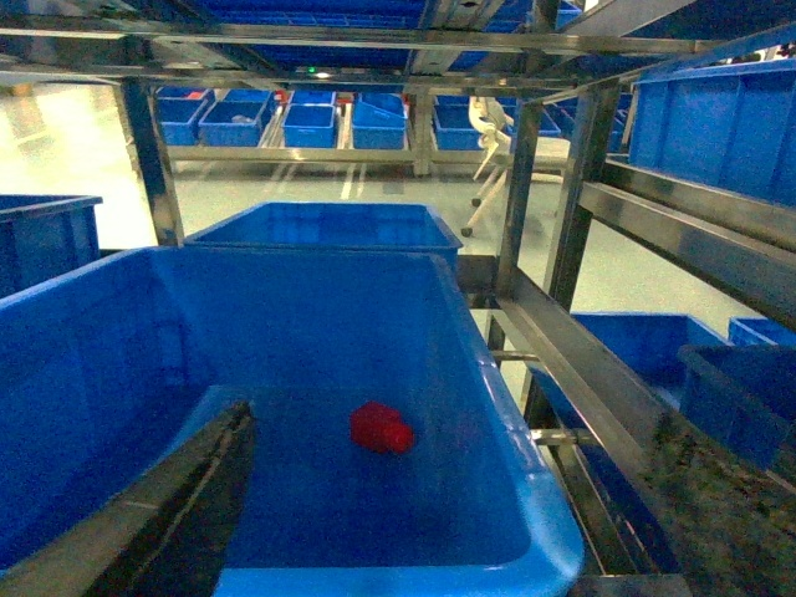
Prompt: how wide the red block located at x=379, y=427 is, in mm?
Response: ~45 mm

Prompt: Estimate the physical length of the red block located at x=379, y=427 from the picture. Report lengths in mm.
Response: ~65 mm

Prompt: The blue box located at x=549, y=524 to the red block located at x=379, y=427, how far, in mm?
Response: ~310 mm

